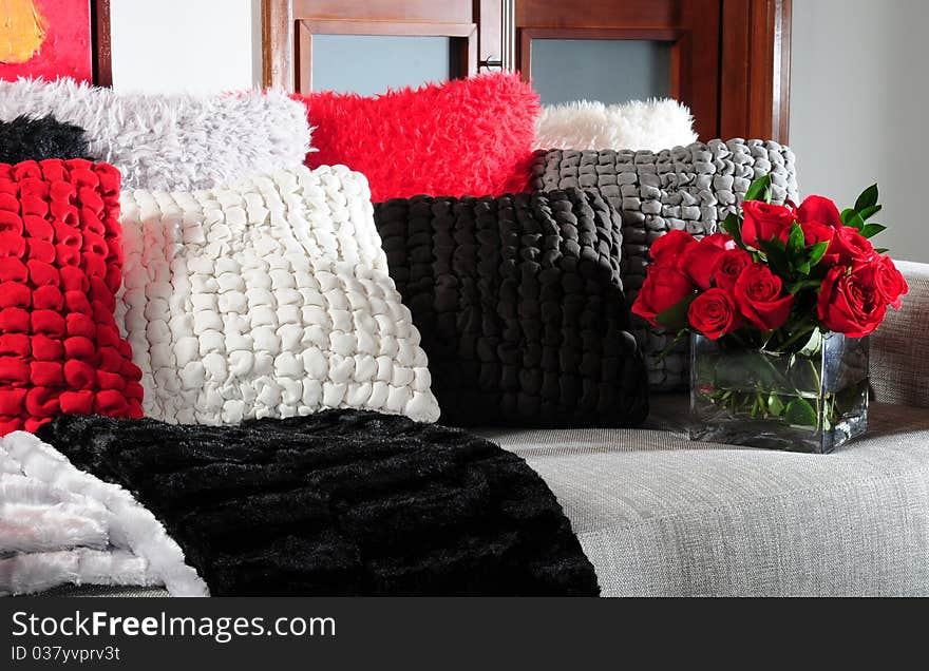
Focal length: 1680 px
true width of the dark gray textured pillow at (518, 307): 0.46 metres.
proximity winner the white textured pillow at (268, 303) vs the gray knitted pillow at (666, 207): The white textured pillow.
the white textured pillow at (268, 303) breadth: 0.43 metres.
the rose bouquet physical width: 0.33 metres.
